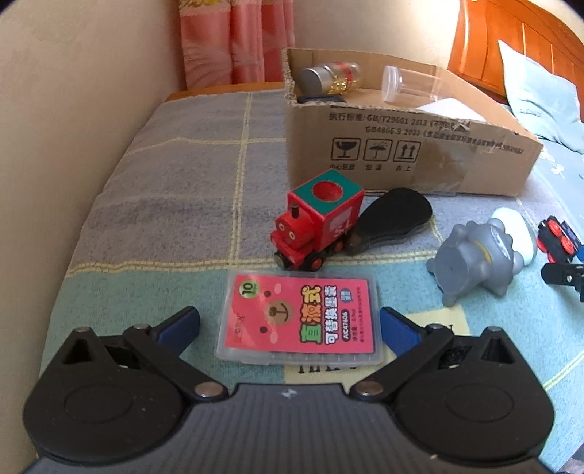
In this picture, how far from the camera is the surface at (484, 77)? Report lengths in millimetres. A rough figure will do. Just the number. 720
distance camera the surface at (136, 84)
Report lengths in millimetres. A rough figure will do. Just the number. 282
At what distance from the camera does the surface at (127, 42) appear? Report lengths in millimetres. A rough figure will do. Just the number. 233
Determine the distance from the surface at (381, 374) to the surface at (179, 107). Report lengths in millimetres. A rough figure will do. Just the number. 389
